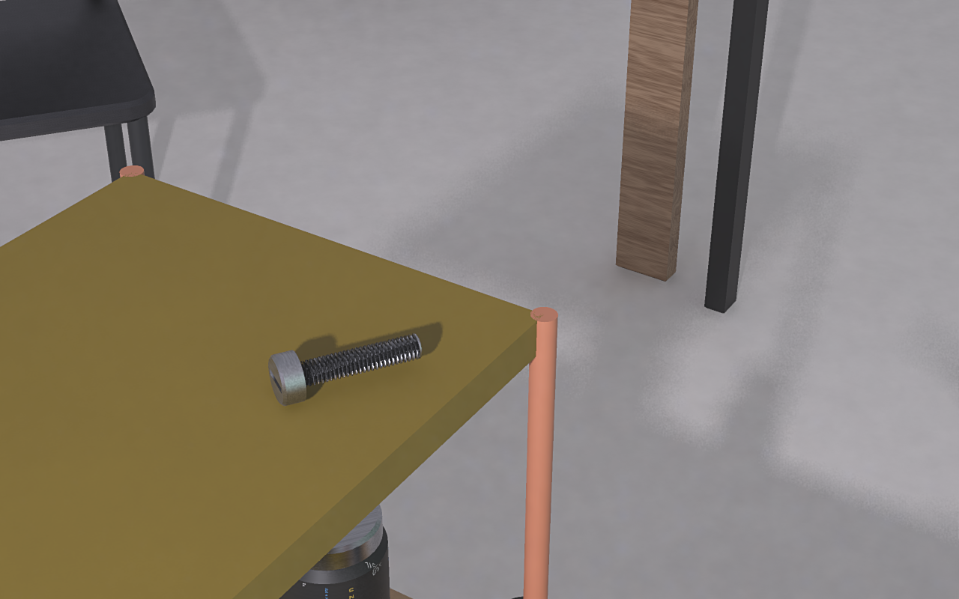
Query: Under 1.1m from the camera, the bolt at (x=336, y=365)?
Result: yep
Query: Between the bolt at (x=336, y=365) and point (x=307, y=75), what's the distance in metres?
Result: 2.72
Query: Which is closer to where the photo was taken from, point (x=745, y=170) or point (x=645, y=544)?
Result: point (x=645, y=544)
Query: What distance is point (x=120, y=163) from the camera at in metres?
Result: 2.54
